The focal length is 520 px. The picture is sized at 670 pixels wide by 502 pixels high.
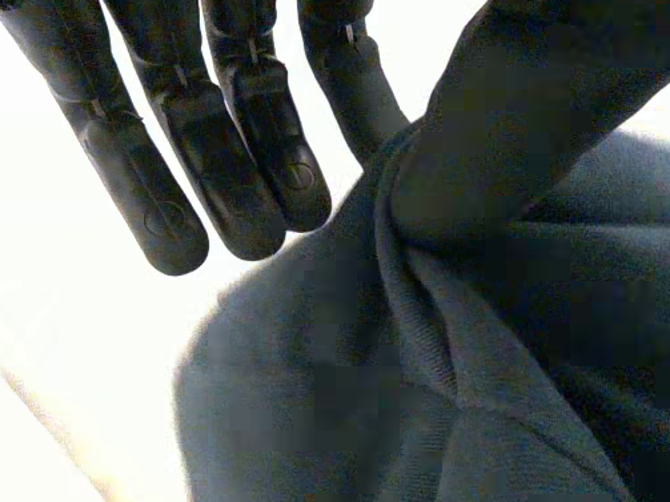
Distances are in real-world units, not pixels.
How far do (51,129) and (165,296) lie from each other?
173 mm

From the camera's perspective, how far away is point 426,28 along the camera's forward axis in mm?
495

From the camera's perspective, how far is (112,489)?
427 mm

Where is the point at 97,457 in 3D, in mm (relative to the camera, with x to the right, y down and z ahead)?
(-200, 174, 427)

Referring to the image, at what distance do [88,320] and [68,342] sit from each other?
25 mm

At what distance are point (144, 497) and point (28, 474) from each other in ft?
0.32

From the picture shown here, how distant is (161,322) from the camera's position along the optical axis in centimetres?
44.3

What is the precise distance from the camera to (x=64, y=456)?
421 mm

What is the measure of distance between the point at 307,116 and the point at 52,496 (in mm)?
374

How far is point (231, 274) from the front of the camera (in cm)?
45.3

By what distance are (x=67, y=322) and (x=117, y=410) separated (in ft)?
0.28

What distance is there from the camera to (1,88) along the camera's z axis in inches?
17.11

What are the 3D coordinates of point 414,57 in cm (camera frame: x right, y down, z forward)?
(7.4, -17.9, 49.1)

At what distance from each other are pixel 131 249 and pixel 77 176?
0.08 m

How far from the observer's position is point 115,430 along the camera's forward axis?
1.414 ft

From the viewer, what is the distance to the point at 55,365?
0.43 meters

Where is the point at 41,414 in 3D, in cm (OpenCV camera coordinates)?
(-24.5, 13.7, 42.3)

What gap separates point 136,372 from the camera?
0.44 metres
